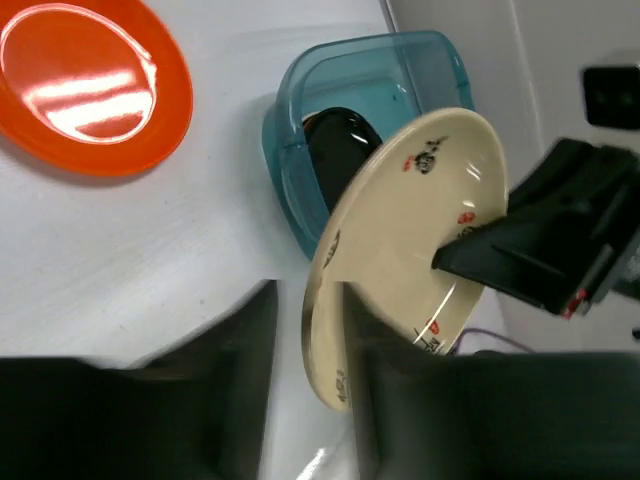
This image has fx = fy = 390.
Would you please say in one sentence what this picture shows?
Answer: A black robot gripper holds a patterned cream plate in front of a teal bin, with an orange plate lying nearby on a white surface.
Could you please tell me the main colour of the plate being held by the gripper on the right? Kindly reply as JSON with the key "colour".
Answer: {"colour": "cream"}
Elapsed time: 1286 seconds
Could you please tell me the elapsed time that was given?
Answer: The elapsed time is 1286 seconds.
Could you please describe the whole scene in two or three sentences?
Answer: A black gripper reaches in from the right and grasps a cream plate decorated with small red and dark motifs. Behind it is a translucent teal bin with a dark, rounded item inside, and a shiny orange plate sits at the upper left on a white surface. The blurry dark fingers of another gripper fill the bottom of the view.
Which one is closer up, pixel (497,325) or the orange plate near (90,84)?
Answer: the orange plate near (90,84)
